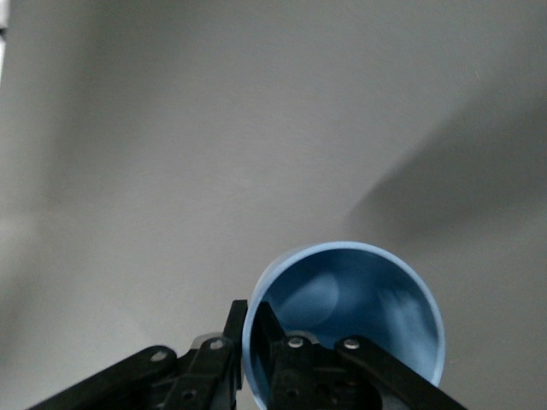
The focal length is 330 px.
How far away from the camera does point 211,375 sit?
9.6 centimetres

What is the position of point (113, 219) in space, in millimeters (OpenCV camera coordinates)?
(-199, 13, 403)

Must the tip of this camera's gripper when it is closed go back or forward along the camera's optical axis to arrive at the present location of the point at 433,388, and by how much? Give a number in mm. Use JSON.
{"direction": "back", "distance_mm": 70}

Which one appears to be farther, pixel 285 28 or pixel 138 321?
pixel 138 321

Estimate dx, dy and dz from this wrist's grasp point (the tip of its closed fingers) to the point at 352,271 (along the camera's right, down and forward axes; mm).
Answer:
(59, -23, 45)

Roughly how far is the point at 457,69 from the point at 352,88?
2.83 inches

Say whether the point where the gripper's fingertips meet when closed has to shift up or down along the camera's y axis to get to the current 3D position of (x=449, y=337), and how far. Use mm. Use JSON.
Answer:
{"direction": "down", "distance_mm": 53}

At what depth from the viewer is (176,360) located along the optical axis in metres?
0.115

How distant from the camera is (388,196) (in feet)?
0.891

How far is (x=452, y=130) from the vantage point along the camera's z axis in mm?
238

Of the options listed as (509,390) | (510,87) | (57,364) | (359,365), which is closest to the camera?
(359,365)

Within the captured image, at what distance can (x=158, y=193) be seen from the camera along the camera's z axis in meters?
0.362

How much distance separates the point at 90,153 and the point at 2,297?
0.396 meters

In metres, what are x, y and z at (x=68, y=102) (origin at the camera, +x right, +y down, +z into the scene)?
(-0.232, -0.120, 0.368)

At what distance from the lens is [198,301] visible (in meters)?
0.395

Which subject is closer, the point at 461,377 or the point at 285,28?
the point at 285,28

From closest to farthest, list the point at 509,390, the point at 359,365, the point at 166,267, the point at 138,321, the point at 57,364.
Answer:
the point at 359,365 < the point at 509,390 < the point at 166,267 < the point at 138,321 < the point at 57,364

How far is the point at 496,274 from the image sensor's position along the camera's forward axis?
0.260 meters

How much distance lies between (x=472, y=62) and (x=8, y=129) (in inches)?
20.32

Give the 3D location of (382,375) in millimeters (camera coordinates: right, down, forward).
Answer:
(32, 50, 98)

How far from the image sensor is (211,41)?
28.3cm

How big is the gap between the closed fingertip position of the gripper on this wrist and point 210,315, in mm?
250

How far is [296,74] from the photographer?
26.6 centimetres

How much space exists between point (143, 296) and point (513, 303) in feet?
1.320

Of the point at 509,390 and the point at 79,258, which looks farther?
the point at 79,258

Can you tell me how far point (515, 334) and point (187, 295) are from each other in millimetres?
330

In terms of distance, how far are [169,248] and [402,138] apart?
0.275 metres
